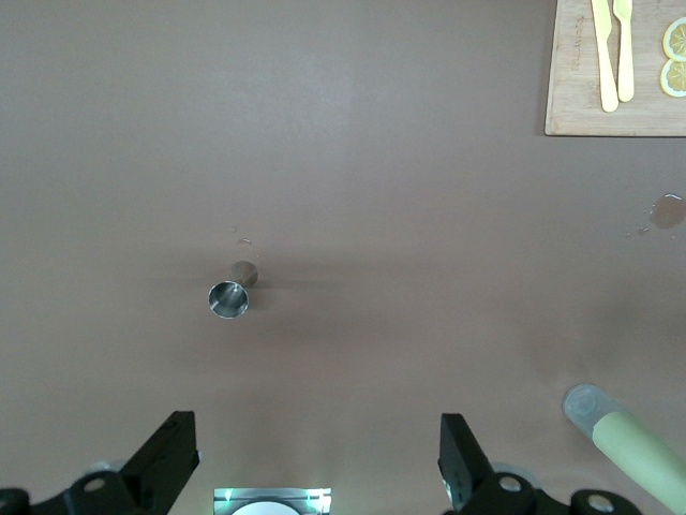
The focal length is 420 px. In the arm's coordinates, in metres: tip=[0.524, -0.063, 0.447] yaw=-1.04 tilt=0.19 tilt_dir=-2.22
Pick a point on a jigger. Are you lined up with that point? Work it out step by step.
Jigger: at (227, 295)
Going straight down, the gripper lands at: (316, 223)
Error right in the image ≈ -0.112 m
Error up in the image ≈ -0.069 m
Image right, in the arm's axes = (cos(yaw), sin(yaw)) = (cos(-1.04), sin(-1.04)) = (0.506, -0.862)
Image up, in the arm's axes = (-sin(yaw), cos(yaw)) = (0.862, 0.506)
Move = error right · image right + error up · image up = -0.112 · (0.506, -0.862) + (-0.069) · (0.862, 0.506) = (-0.116, 0.062) m
New position = tip + move = (0.524, -0.063) + (-0.116, 0.062) = (0.408, -0.001) m
Length of the move = √((-0.116)² + 0.062²) = 0.132 m
Lined up (within 0.02 m)? 0.132 ≥ 0.02, so no
